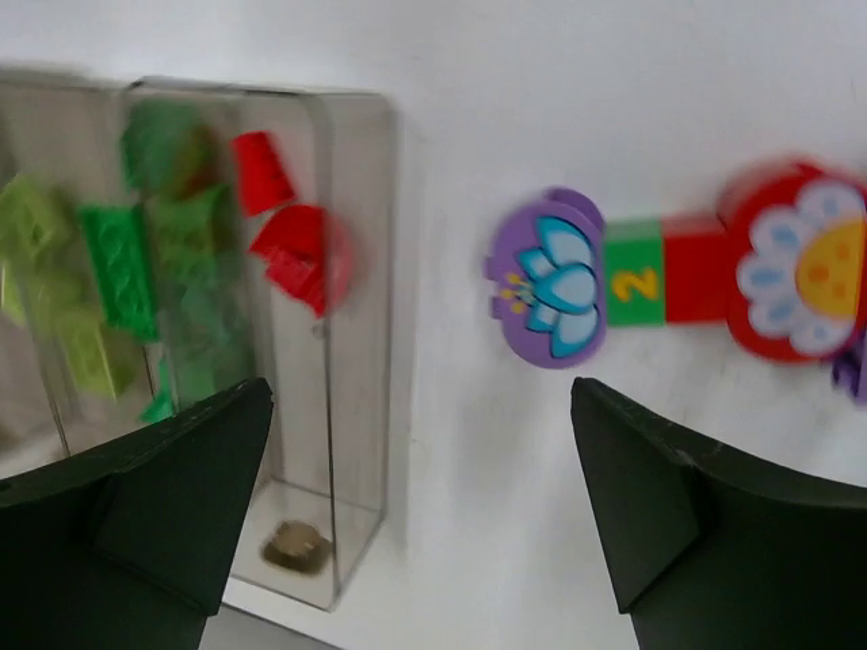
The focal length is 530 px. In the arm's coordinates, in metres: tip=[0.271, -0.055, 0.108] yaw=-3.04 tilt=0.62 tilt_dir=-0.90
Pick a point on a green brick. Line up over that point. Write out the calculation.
Green brick: pixel (633, 243)
Going straight down, the gripper lands at: (484, 314)
Offset right in the picture ≈ 0.052 m
Offset up in the picture ≈ 0.032 m
Picture right, in the arm's axes = (cos(yaw), sin(yaw)) = (cos(-3.04), sin(-3.04)) = (-0.995, -0.101)
Picture up, in the arm's axes = (-sin(yaw), cos(yaw)) = (0.101, -0.995)
Move = offset right × picture right + offset up × picture up = 0.052 × (-0.995, -0.101) + 0.032 × (0.101, -0.995) = (-0.049, -0.037) m
Target = tip + move = (0.271, -0.055) + (-0.049, -0.037) = (0.222, -0.092) m
Distance to move = √((-0.049)² + (-0.037)²) = 0.061 m
Lined up to begin with (within 0.02 m)? 0.061 ≥ 0.02, so no
